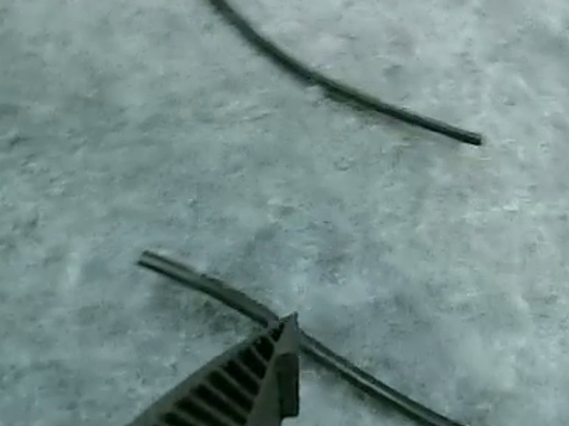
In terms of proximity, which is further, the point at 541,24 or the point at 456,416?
the point at 541,24

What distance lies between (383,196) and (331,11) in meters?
0.061

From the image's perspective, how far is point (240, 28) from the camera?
7.77 inches

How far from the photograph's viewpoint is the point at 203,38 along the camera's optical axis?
0.198 metres

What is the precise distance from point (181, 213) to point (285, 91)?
0.047 meters

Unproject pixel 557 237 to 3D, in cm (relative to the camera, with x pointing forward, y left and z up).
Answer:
(16.9, -7.5, -0.7)

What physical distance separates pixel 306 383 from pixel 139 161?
8.0 cm

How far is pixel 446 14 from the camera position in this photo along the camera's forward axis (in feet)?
0.624

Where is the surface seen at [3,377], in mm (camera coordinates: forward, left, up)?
(178, 77, -45)

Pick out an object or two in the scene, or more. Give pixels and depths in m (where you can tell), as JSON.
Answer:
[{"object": "grey carpet", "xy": [56, 118], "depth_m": 0.197}, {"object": "black cable", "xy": [419, 414]}]

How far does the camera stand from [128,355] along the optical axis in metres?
0.176

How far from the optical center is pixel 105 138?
194mm

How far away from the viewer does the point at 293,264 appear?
0.176 metres

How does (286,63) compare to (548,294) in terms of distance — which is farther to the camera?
(286,63)

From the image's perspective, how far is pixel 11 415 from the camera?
175mm

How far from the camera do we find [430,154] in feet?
0.588

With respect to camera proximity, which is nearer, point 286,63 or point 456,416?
point 456,416

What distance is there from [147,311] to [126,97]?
0.214ft
